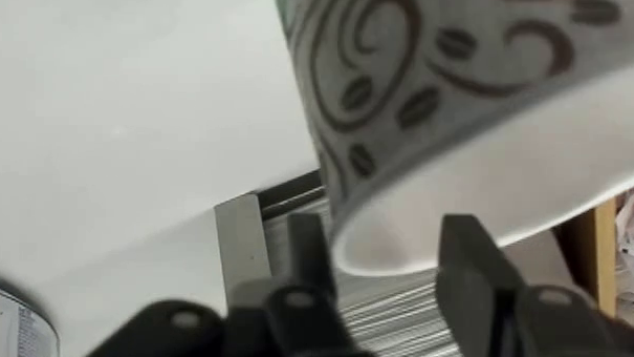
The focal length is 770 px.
I'm wondering how far the spot at pixel column 450, row 113 is from the spot at pixel column 391, row 245. Report lengths in centimetres. Use a full sentence.

A straight line from the spot at pixel column 391, row 245 to the spot at pixel column 450, row 113 would be 5.4 cm long.

Depth reading at the spot at pixel column 294, row 254 (centimetres)? Use a full sentence.

From the viewpoint of this photo, the spot at pixel column 294, row 254 is 14.8 cm away.

Camera-to-spot at pixel column 391, row 245 range (centimetres)? Use a full sentence.

In this image, the depth of the spot at pixel column 391, row 245 is roughly 17.2 cm.

how far away is the spot at pixel column 450, row 113 from the camera in this shot
Report lengths in centimetres. Use a full sentence.

From the lens, the spot at pixel column 450, row 113 is about 12.4 cm away.

what depth is the spot at pixel column 457, row 194 at
Report lengths in centimetres. Use a full sentence.

The spot at pixel column 457, row 194 appears at a camera distance of 17.5 cm.

In this picture, how far from the camera is the spot at pixel column 631, row 263 (centimetres)? Use a full sentence.

In this image, the depth of the spot at pixel column 631, row 263 is roughly 36.0 cm.

Work out how far the spot at pixel column 457, row 194 is from the spot at pixel column 237, row 207. Report lengths in centimetres. Use a full sentence.

The spot at pixel column 457, row 194 and the spot at pixel column 237, row 207 sit about 19.6 cm from each other.

How far back from the lens is the spot at pixel column 79, row 201 (centimetres)? Use a full sentence.

The spot at pixel column 79, row 201 has a depth from the camera of 34.2 cm.

